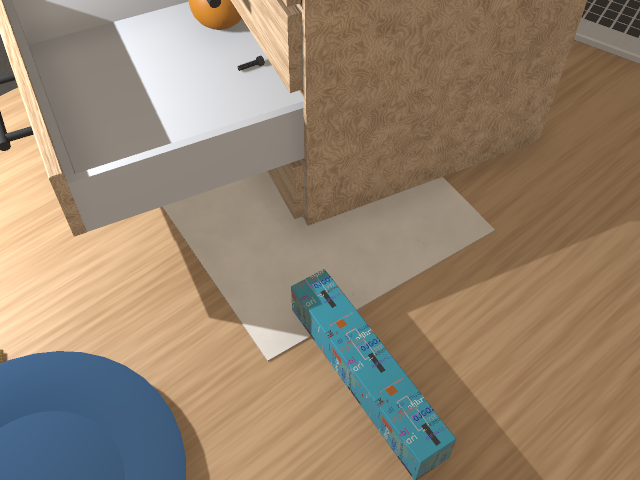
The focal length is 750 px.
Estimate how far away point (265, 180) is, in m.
0.845
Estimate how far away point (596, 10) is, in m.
1.010
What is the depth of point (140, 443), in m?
0.656
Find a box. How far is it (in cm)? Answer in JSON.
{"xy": [372, 375], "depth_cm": 65.5}
